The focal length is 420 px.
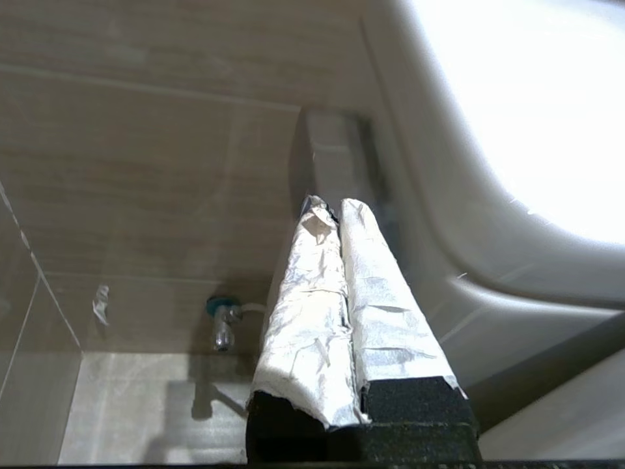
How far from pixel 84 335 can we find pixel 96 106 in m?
0.499

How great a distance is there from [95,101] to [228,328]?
37.5 centimetres

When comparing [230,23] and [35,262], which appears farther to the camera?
[35,262]

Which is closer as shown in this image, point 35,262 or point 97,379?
point 35,262

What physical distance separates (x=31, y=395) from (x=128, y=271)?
0.204 m

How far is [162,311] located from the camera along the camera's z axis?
26.23 inches

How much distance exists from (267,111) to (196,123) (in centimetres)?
6.6

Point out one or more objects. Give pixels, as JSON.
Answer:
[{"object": "water valve", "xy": [222, 319]}]

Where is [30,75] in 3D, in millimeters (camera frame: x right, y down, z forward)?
(-225, -126, 328)

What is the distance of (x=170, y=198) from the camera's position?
460 mm

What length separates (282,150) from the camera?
1.382 ft

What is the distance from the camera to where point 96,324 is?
2.234 ft

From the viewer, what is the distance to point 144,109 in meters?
0.367

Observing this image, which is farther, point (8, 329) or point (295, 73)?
point (8, 329)

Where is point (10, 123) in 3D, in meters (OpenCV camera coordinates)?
(-0.264, -0.097, 0.359)

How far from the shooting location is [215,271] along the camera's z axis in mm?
585

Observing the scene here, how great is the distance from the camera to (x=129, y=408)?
0.736 meters

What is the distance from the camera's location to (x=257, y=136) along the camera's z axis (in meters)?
0.404
